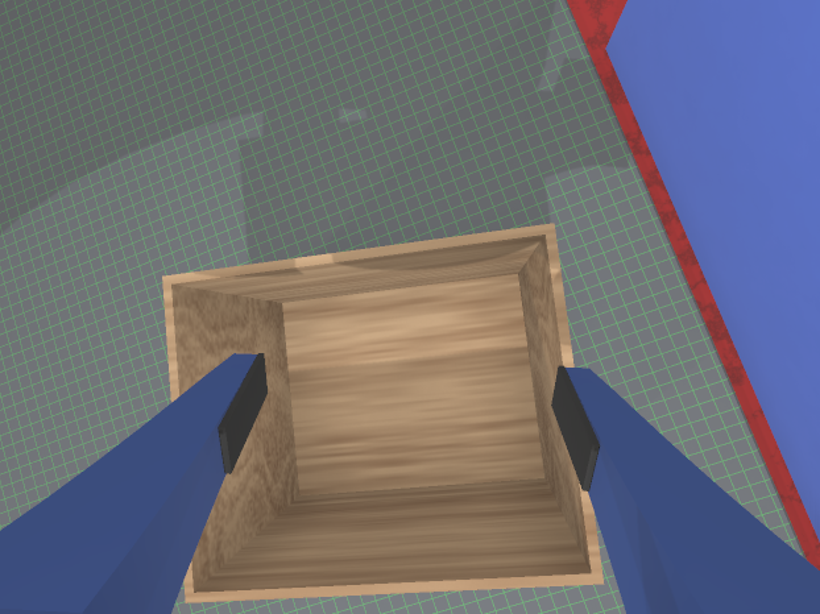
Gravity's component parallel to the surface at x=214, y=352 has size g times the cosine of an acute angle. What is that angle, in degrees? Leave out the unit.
0
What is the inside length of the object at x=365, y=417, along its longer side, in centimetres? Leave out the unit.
15.5
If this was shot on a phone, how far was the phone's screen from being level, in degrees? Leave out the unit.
8
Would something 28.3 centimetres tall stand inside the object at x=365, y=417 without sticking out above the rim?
No.
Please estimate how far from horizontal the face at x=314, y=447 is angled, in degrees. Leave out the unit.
0
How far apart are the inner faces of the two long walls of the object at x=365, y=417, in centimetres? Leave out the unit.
12.6
